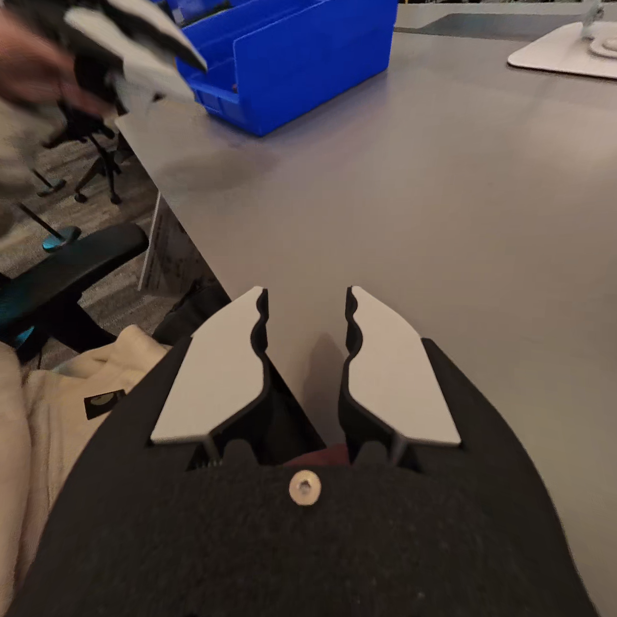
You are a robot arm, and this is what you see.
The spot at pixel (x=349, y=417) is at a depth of 0.072 m.
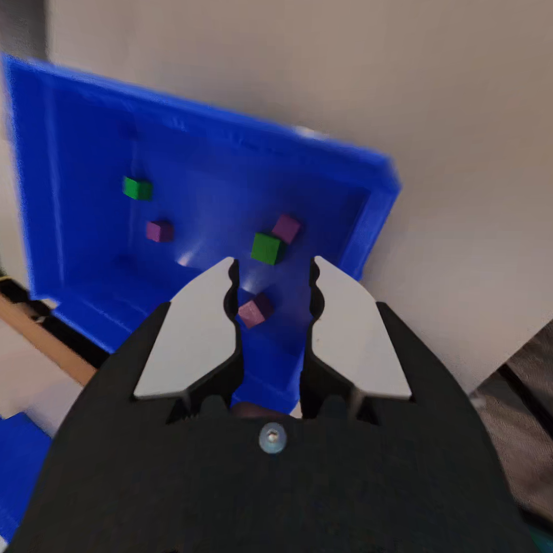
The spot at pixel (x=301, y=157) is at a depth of 0.160 m.
